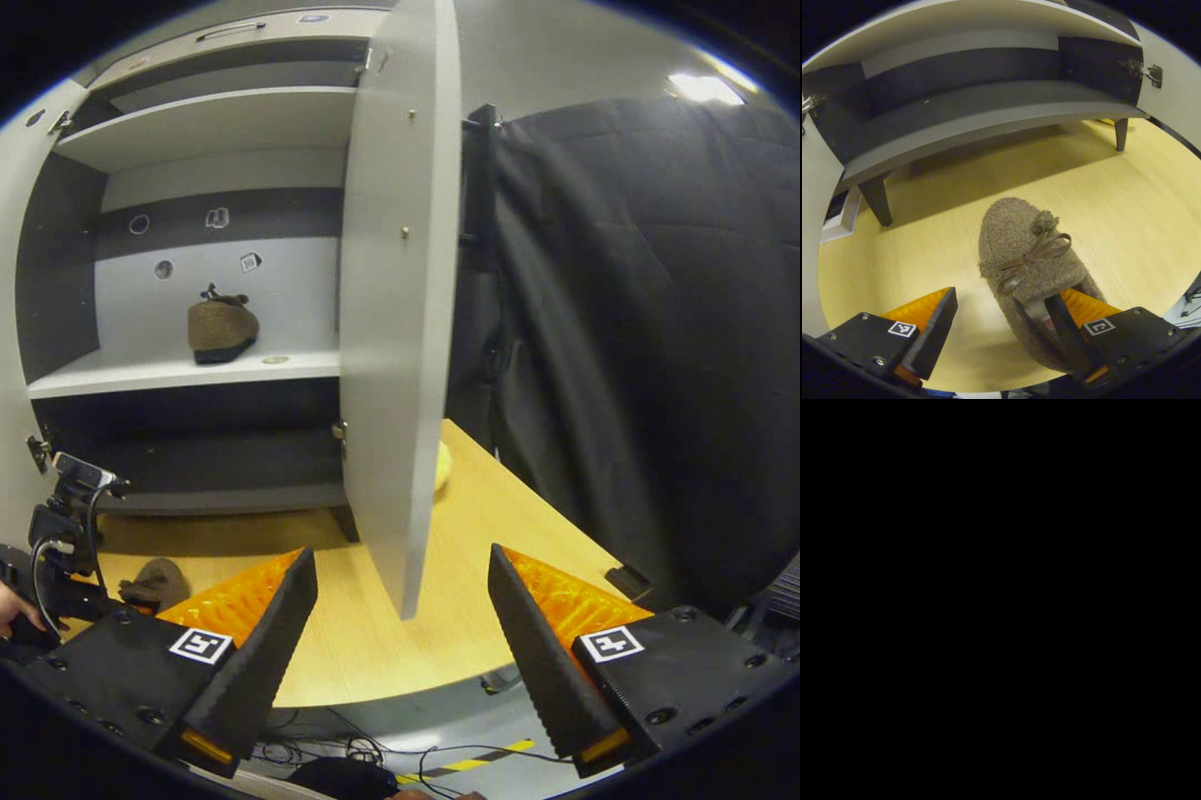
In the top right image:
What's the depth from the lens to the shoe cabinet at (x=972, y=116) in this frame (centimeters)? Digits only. 16
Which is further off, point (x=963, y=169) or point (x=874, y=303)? point (x=963, y=169)
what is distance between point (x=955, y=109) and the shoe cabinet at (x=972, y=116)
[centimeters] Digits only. 4
